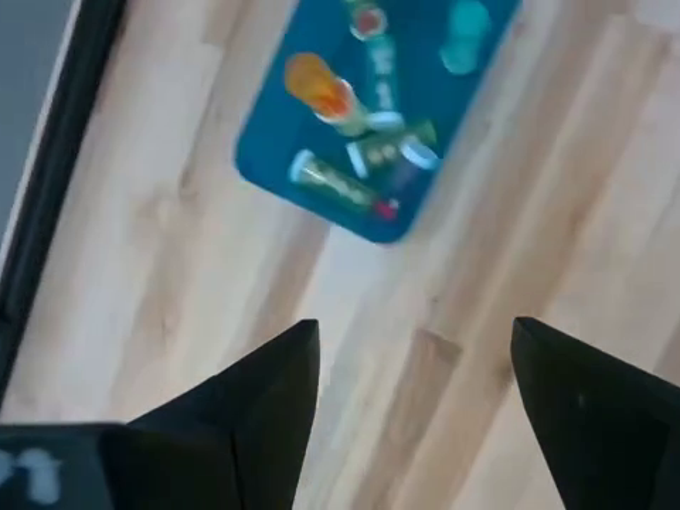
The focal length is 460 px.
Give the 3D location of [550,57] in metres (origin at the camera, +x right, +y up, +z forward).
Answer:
(0.152, 0.143, 0.319)

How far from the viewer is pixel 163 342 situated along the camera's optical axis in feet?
1.314

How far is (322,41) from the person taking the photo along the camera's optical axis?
1.080ft

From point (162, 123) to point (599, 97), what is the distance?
1.113ft

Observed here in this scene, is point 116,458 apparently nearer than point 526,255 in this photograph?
Yes

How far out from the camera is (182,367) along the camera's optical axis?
39.8cm

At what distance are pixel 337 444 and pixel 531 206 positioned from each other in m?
0.242

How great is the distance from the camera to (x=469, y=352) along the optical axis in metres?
0.344

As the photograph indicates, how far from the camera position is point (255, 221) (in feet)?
1.234

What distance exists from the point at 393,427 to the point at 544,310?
149mm

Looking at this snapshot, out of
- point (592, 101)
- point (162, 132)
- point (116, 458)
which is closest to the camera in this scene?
point (116, 458)

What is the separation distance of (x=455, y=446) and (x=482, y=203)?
190 millimetres

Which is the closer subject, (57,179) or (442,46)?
(442,46)

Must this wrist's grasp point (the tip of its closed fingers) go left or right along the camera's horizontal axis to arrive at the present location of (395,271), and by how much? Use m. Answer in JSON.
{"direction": "right", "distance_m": 0.024}

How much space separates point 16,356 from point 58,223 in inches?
5.07

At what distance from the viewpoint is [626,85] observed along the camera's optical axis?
0.308 m

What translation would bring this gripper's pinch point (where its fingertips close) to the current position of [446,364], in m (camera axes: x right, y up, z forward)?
(0.063, -0.065, 0.240)

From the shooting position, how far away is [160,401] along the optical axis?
40.5 centimetres

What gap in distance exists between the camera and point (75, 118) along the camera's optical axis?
0.395m

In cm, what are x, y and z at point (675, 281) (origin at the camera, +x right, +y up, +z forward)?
(24.1, -1.9, 30.8)

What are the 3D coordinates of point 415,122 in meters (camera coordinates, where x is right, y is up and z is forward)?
(0.057, 0.099, 0.341)

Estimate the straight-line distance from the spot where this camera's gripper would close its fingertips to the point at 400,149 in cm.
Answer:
24.4

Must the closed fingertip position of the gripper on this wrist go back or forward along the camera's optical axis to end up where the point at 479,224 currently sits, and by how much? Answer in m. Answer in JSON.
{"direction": "forward", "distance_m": 0.229}

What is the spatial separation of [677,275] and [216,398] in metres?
0.353

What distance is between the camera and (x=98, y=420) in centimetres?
41.9

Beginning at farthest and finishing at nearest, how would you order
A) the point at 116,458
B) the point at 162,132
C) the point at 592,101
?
the point at 162,132 → the point at 592,101 → the point at 116,458

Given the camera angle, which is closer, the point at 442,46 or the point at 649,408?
the point at 649,408
